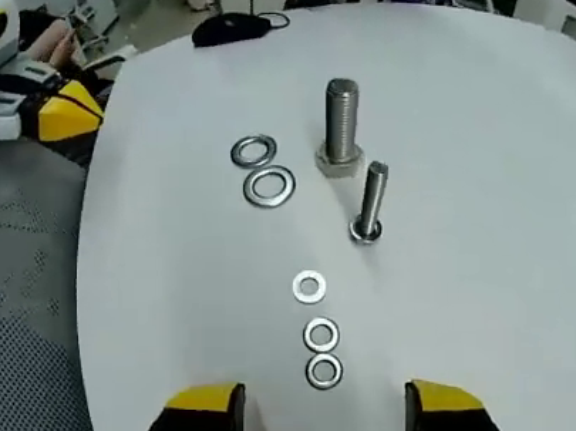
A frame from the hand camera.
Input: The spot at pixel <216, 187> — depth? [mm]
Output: About 214 millimetres
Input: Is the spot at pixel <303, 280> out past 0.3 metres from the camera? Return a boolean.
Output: False
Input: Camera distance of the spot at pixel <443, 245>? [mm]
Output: About 171 millimetres
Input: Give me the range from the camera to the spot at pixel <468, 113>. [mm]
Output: About 243 millimetres
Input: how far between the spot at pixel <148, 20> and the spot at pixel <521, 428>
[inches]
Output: About 172.9 inches
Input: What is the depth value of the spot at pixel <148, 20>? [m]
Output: About 2.965 metres
